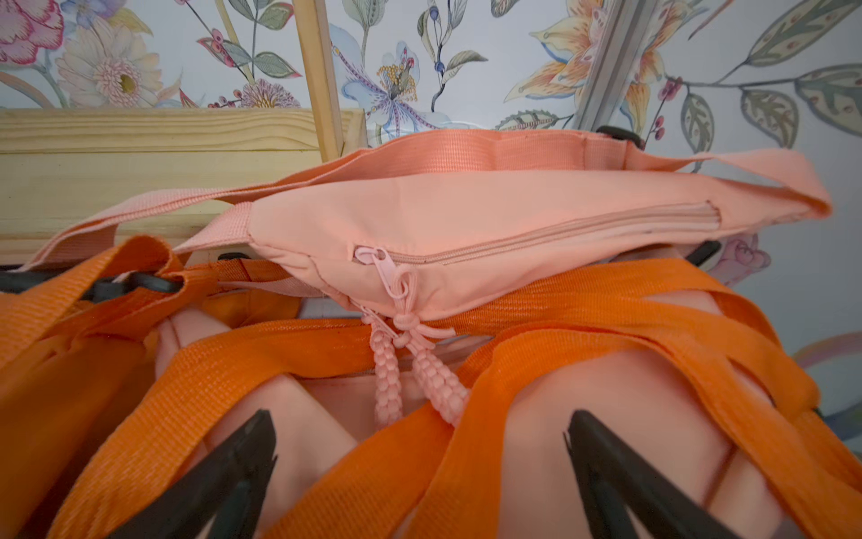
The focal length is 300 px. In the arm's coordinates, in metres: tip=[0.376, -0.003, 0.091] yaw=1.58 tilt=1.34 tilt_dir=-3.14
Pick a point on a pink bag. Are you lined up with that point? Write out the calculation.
Pink bag: pixel (490, 218)
Going straight down, the gripper lands at: (421, 453)
Gap right in the picture ≈ 0.040 m
Gap up in the picture ≈ 0.113 m
Picture right, in the arm's axes = (cos(yaw), sin(yaw)) = (cos(1.58), sin(1.58)) = (-0.009, 1.000)
Picture up, in the arm's axes = (-sin(yaw), cos(yaw)) = (-1.000, -0.009)
Move = gap right · picture right + gap up · picture up = 0.040 · (-0.009, 1.000) + 0.113 · (-1.000, -0.009) = (-0.113, 0.039) m
New position = tip + move = (0.376, -0.003) + (-0.113, 0.039) = (0.263, 0.036) m
Length of the move = √((-0.113)² + 0.039²) = 0.120 m
Lined up (within 0.02 m)? 0.120 ≥ 0.02, so no
